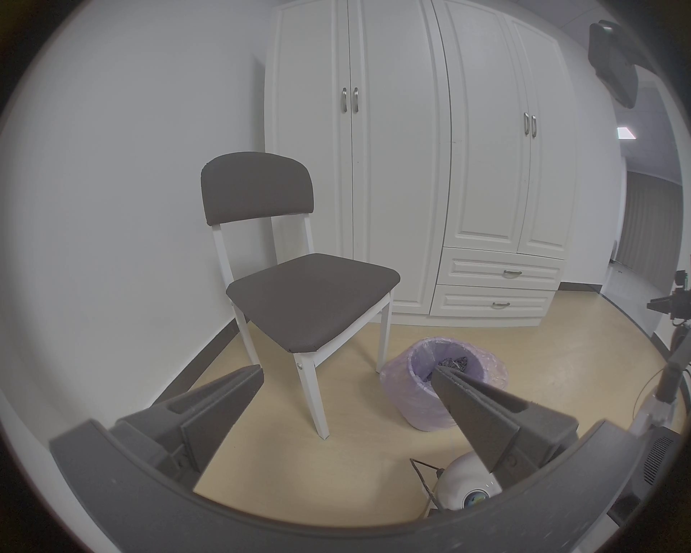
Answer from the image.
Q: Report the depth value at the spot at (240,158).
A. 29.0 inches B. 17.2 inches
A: B
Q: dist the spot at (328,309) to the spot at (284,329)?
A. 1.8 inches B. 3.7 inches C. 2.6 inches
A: B
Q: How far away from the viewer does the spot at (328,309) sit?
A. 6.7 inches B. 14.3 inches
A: B
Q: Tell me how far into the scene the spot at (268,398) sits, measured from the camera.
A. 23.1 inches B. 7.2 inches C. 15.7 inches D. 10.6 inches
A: A
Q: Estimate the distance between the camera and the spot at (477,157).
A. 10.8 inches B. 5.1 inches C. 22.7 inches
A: C
